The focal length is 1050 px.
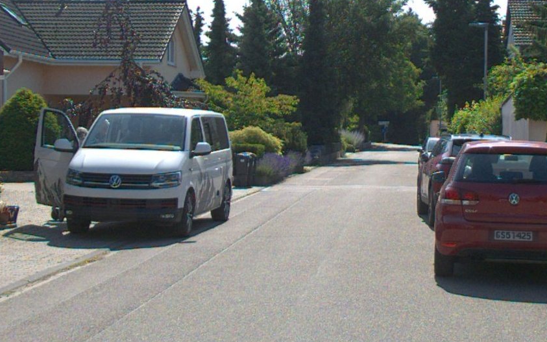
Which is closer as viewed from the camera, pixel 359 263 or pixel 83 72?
pixel 359 263

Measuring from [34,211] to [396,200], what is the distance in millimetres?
8210

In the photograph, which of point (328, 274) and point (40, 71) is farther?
point (40, 71)

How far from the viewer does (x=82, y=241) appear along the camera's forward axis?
51.2 feet

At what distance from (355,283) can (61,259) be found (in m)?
4.42

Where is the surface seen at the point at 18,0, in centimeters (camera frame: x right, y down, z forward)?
(-1046, -670, 4345)

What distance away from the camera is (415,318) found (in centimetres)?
909

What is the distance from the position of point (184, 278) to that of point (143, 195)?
154 inches

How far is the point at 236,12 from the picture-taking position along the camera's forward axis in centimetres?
5589

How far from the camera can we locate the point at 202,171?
17126 mm

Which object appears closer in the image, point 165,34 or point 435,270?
point 435,270

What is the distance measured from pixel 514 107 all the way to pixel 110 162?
13779 millimetres

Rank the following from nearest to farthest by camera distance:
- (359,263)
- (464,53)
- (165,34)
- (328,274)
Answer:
(328,274)
(359,263)
(165,34)
(464,53)

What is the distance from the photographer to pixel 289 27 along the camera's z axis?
2454 inches

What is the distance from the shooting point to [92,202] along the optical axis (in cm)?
1557

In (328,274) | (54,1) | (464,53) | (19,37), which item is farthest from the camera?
(464,53)

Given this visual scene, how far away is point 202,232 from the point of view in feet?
55.4

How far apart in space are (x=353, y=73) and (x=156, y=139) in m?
41.9

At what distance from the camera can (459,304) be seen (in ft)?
32.7

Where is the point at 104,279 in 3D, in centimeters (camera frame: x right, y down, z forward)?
(-185, 113, 1164)

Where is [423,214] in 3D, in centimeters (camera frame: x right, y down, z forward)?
(289, 80, 2014)

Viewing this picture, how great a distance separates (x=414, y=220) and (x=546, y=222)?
774cm

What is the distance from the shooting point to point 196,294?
10.6m
